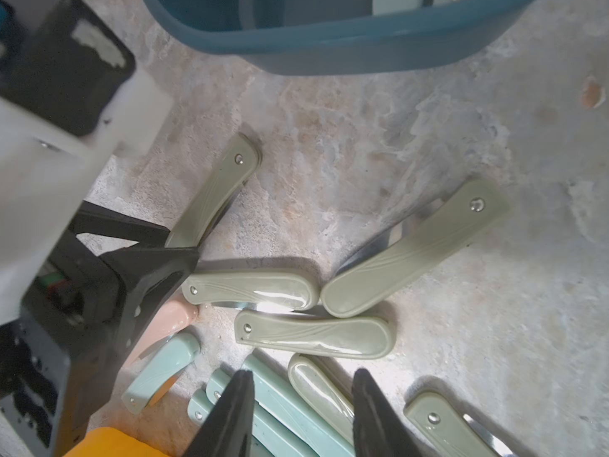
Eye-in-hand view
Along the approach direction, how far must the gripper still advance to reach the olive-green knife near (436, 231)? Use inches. 2.3 inches
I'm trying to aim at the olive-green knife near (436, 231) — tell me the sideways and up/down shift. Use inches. Right: 2.6 inches and up: 0.8 inches
